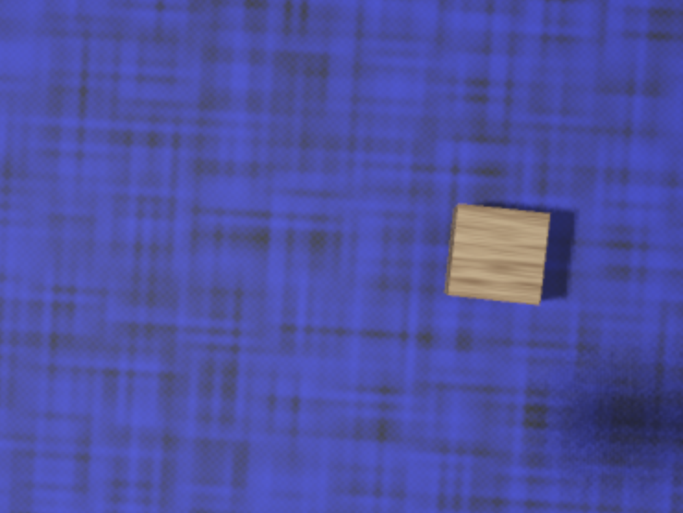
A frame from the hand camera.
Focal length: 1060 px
- Please tell me the depth of the cube at (x=497, y=253) as seen from the camera.
- 0.342 m.
- Estimate, in the real 3D scene, the distance from the cube at (x=497, y=253) to the spot at (x=458, y=150).
- Looks like 0.049 m.
- Checking: how far is the spot at (x=259, y=115) from my camera right now?
- It's roughly 0.377 m from the lens.
- Distance of the spot at (x=458, y=150) from camera < 0.52 m?
- Yes
- Please report the distance between the lens and the spot at (x=120, y=312).
- Roughly 0.379 m.
- what depth is the spot at (x=248, y=277) at
- I'd say 0.377 m.
